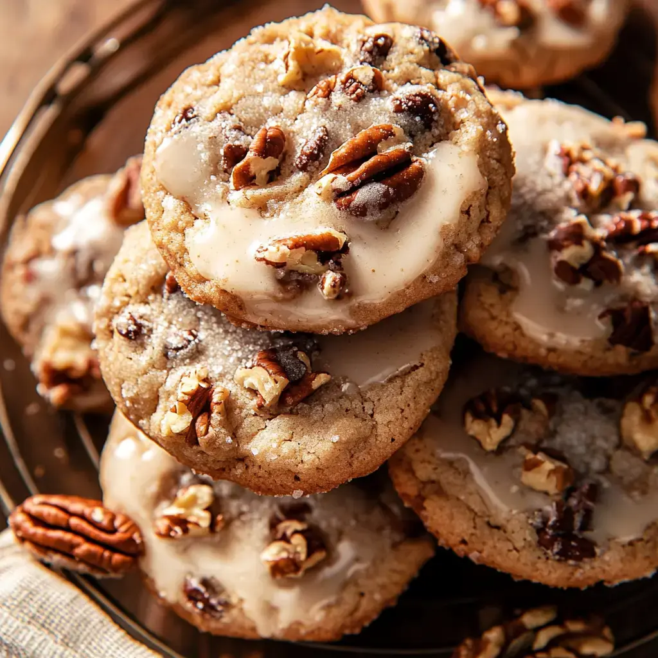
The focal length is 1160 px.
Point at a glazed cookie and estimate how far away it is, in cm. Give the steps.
Location: (324, 173)
Endpoints: (144, 204), (505, 141)
Span in the image = √((505 - 144)² + (204 - 141)²) = 366 px
Actual span ≈ 7.7 cm
Distance from the camera = focal length × actual span / span in the image = 1160 × 7.7 / 366 = 24.4 cm
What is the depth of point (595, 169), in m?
0.28
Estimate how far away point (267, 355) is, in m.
0.25
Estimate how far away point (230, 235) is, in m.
0.24
